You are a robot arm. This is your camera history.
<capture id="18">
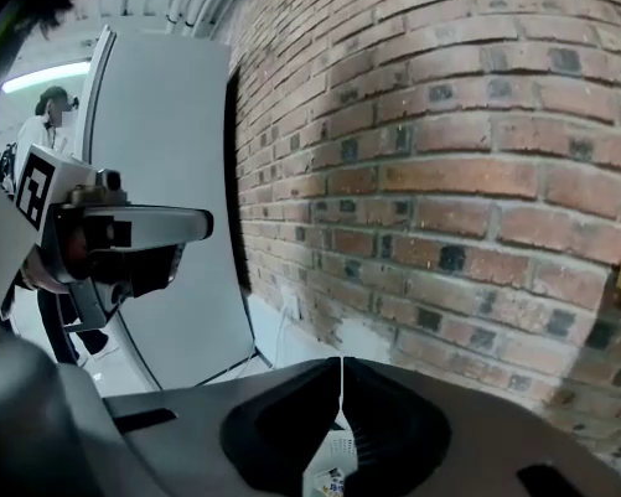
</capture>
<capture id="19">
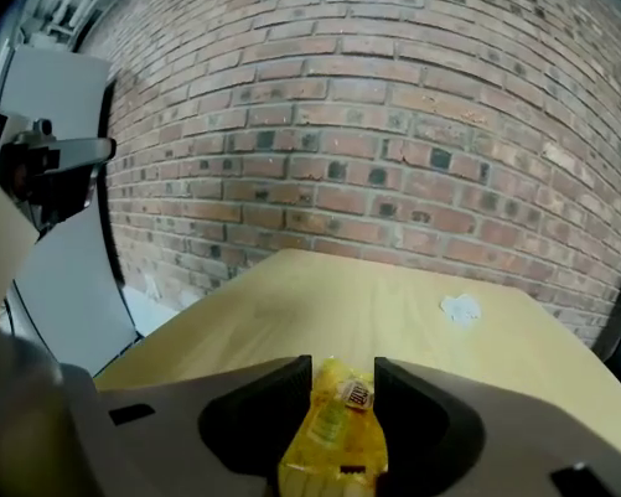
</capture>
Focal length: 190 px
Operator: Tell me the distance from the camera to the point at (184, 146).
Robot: 484 millimeters
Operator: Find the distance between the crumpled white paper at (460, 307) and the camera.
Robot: 208 millimeters
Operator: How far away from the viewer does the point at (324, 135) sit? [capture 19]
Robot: 366 millimeters
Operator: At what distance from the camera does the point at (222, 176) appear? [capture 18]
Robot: 721 millimeters
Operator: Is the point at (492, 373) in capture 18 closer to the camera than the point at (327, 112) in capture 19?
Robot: Yes
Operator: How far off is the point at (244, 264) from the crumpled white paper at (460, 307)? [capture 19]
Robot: 512 millimeters
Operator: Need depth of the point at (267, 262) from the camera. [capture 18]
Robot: 703 millimeters
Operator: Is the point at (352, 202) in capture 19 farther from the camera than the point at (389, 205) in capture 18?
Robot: Yes
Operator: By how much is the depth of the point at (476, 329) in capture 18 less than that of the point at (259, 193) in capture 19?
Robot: 246 millimeters
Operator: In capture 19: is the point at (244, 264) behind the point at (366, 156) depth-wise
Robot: Yes
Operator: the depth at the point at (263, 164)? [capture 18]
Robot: 599 millimeters
